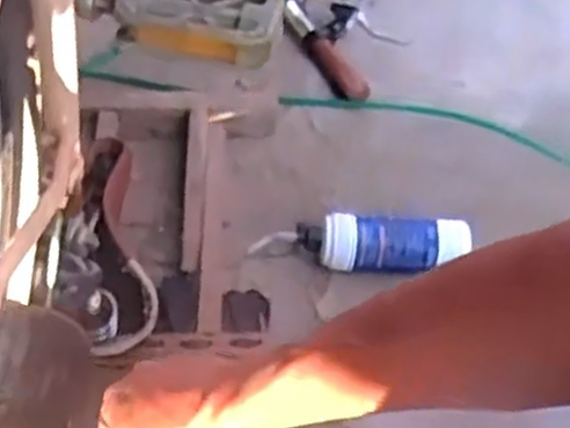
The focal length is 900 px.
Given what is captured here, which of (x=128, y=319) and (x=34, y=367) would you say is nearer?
(x=34, y=367)

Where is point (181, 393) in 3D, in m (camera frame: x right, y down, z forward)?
(-0.062, 0.108, 0.536)

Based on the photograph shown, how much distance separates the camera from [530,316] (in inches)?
17.44

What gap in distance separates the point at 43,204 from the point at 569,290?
387 millimetres

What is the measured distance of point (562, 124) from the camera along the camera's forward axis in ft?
4.018

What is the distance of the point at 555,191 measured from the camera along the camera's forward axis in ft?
3.869

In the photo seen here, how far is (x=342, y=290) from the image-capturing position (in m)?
0.987

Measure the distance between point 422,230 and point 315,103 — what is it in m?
0.285

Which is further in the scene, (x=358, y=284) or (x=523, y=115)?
(x=523, y=115)

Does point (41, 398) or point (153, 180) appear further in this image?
point (153, 180)

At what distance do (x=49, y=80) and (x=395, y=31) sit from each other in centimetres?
66.1

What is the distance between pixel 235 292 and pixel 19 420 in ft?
1.093

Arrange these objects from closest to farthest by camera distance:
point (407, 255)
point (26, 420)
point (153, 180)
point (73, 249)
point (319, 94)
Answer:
point (26, 420)
point (73, 249)
point (407, 255)
point (153, 180)
point (319, 94)

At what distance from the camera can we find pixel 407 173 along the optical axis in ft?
3.787

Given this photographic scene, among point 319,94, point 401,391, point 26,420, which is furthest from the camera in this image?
point 319,94

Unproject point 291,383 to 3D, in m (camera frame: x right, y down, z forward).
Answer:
(0.003, 0.093, 0.497)

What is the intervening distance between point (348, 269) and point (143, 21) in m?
0.542

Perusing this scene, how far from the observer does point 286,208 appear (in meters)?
1.066

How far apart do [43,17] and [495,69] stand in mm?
837

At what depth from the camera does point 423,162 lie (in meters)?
1.161

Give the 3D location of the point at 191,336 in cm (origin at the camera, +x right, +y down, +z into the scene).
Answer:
(-9.2, 12.1, 88.1)

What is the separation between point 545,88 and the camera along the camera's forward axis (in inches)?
53.26

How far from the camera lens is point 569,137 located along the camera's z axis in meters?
1.223
